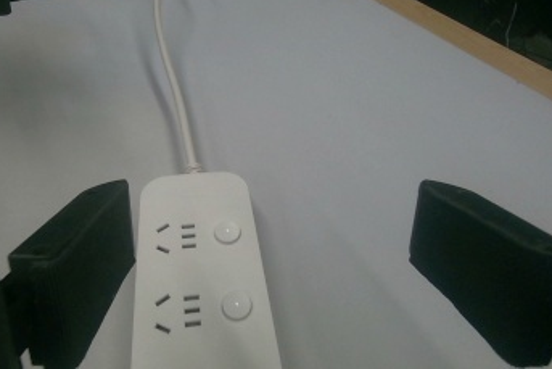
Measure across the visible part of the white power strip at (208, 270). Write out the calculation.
True size ≈ 6.7 cm
Edges: (137, 270), (263, 270)
Size in the image = 263 - 137 = 126 px
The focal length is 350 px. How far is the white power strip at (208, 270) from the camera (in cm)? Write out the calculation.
Distance from the camera = focal length · true size / size in the image = 350 · 6.7 / 126 = 18.6 cm
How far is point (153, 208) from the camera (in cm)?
21.1
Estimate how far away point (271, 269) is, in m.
0.22
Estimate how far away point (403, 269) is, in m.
0.23
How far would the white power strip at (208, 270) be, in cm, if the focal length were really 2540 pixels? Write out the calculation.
Distance from the camera = focal length · true size / size in the image = 2540 · 6.7 / 126 = 135.1 cm
